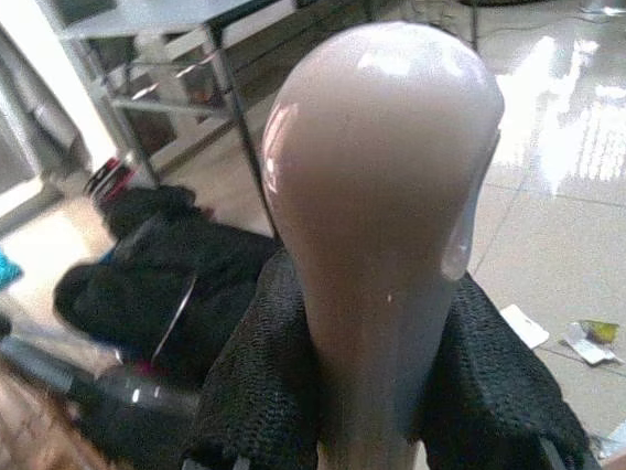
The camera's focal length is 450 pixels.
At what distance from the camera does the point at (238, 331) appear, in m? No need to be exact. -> 0.07
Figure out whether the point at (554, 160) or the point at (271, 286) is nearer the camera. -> point at (271, 286)
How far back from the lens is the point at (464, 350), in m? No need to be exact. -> 0.06
